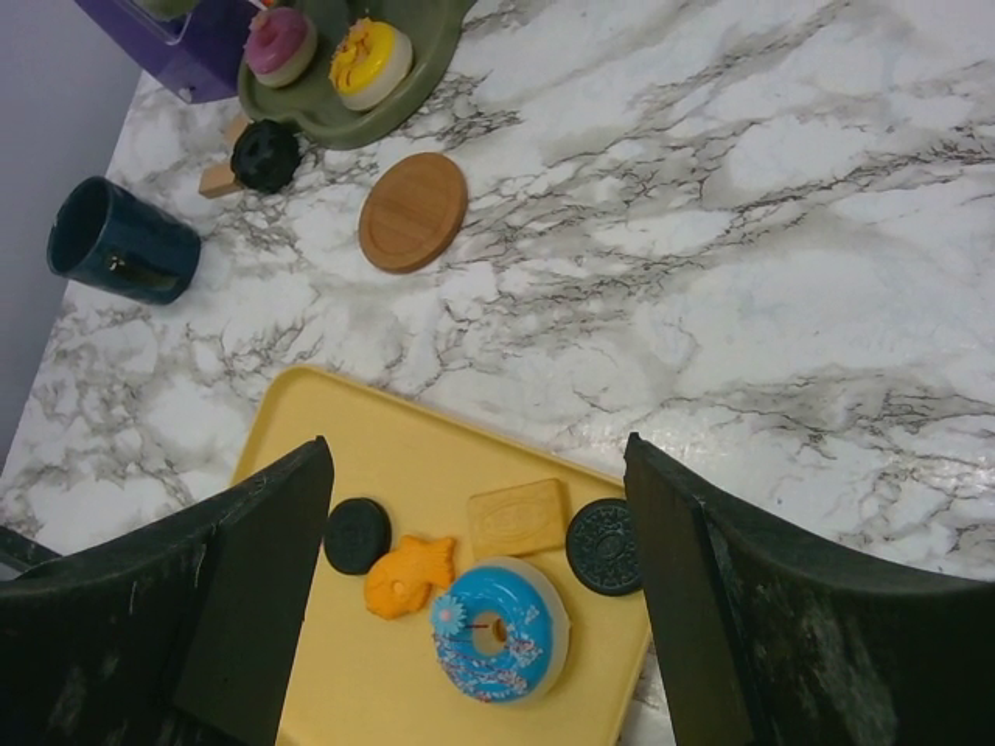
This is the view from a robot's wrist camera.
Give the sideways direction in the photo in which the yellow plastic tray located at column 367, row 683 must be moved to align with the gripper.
right

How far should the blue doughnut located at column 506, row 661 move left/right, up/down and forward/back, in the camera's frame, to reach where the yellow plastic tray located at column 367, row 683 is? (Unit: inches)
3.1 in to the left / 1.8 in down / 2.7 in forward

